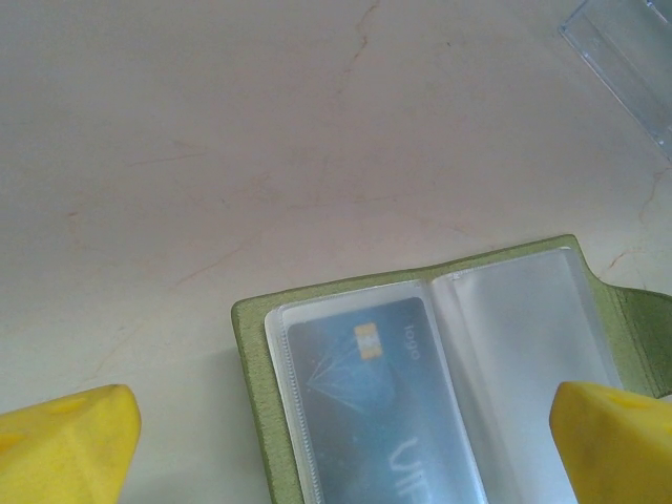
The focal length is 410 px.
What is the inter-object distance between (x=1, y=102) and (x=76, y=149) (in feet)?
0.104

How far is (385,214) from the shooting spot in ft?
0.566

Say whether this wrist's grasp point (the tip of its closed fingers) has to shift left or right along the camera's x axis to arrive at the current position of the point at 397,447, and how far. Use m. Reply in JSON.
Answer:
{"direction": "right", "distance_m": 0.018}

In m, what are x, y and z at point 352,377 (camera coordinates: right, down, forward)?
(0.005, 0.041, 0.135)

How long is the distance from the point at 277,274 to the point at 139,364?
0.056m

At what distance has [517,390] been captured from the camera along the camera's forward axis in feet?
0.518

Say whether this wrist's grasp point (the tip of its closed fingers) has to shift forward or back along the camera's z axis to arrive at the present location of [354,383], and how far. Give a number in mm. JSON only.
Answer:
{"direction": "forward", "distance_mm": 41}

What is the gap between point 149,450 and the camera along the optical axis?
0.437 feet

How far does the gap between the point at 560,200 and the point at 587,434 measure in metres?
0.139

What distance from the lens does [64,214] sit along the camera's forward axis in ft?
0.478

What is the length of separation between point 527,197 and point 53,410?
18.9 cm

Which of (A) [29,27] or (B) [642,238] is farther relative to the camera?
(B) [642,238]

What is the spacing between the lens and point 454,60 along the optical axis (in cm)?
20.1

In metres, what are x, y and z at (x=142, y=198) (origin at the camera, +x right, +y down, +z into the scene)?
(-0.072, -0.019, 0.153)

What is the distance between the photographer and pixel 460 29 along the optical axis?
0.207m

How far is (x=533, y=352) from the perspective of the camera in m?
0.166

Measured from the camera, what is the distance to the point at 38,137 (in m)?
0.150

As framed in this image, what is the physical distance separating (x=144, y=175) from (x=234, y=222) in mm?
38

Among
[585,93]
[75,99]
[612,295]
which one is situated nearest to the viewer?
[75,99]

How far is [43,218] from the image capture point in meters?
0.144

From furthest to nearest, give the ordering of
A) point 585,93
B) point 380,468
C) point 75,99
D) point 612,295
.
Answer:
point 585,93
point 612,295
point 75,99
point 380,468

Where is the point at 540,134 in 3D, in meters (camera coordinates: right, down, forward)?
(0.100, -0.057, 0.201)

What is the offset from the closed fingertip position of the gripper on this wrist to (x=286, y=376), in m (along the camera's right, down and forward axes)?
(-0.018, 0.005, 0.037)

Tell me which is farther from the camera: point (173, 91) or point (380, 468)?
point (173, 91)

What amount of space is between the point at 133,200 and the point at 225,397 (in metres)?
0.079

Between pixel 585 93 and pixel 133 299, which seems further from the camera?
pixel 585 93

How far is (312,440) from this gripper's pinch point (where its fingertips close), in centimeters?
4.2
